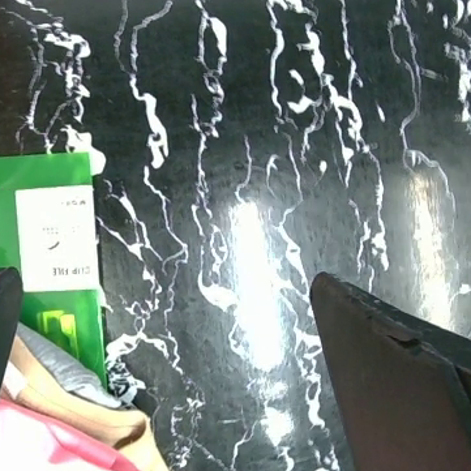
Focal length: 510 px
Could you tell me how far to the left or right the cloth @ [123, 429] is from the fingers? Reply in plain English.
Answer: Something like 3.1 cm left.
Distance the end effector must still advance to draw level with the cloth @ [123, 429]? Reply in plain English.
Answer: 2.7 cm along the approach axis.
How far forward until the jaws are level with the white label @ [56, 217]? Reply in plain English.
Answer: Roughly 14.2 cm.
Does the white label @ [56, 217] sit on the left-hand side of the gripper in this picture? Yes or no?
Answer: Yes
